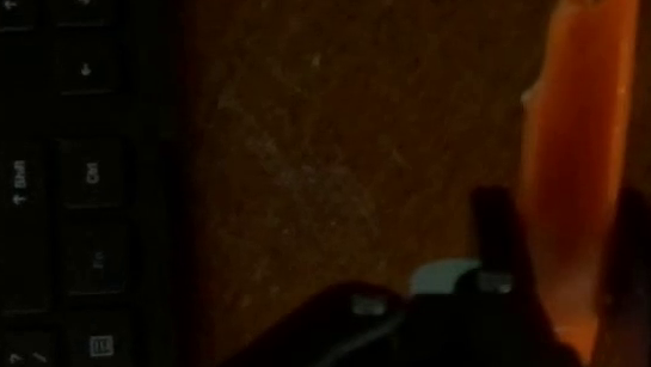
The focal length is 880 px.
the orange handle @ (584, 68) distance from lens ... 5.8 inches.
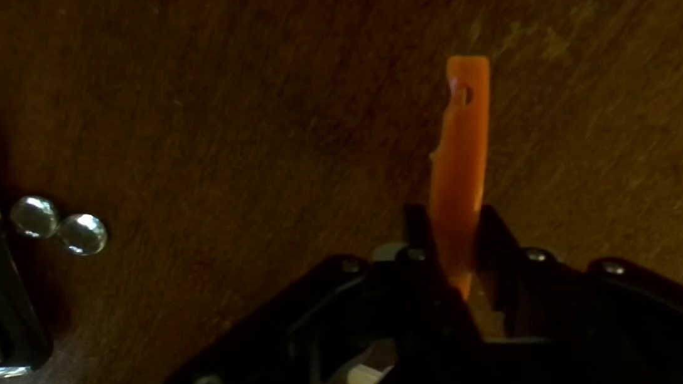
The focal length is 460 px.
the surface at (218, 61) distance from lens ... 6.9 inches.
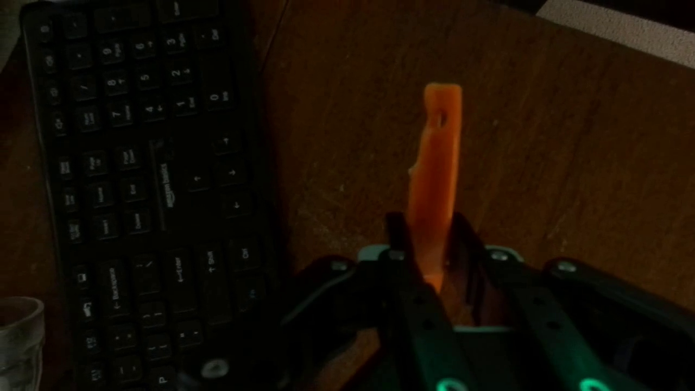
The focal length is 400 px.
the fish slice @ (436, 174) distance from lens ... 6.0 inches.
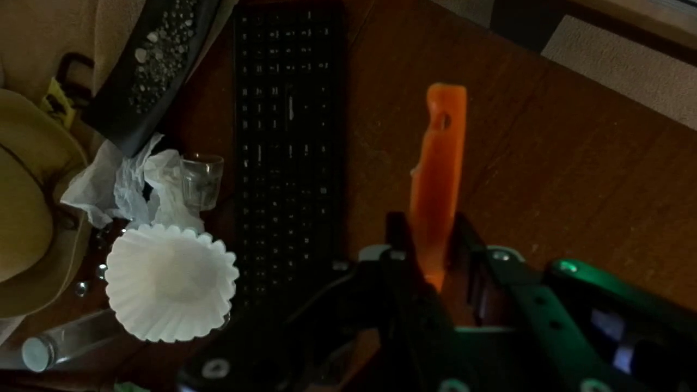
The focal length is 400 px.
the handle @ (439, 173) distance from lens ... 6.0 inches.
